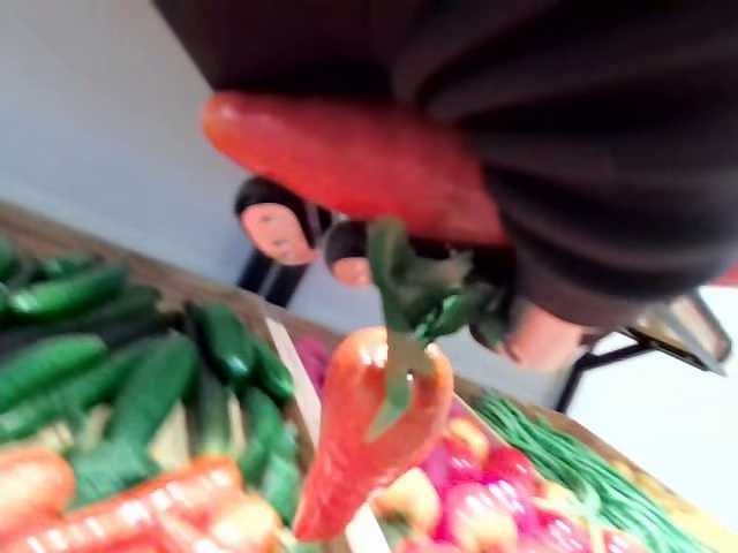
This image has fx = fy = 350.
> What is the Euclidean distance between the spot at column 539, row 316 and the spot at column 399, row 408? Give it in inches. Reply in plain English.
Somewhere around 1.7 inches.
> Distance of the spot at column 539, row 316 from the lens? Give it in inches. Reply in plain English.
Roughly 2.9 inches.
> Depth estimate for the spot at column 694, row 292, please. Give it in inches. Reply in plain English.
The depth is 2.4 inches.
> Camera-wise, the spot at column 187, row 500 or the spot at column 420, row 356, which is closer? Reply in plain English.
Looks like the spot at column 420, row 356.
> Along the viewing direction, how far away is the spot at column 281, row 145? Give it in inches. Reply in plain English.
Looks like 2.7 inches.
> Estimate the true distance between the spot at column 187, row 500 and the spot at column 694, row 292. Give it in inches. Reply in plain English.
They're about 6.8 inches apart.
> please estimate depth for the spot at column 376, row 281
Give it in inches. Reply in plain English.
It's 2.9 inches away.
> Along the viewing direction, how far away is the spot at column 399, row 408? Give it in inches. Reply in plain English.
The depth is 3.6 inches.
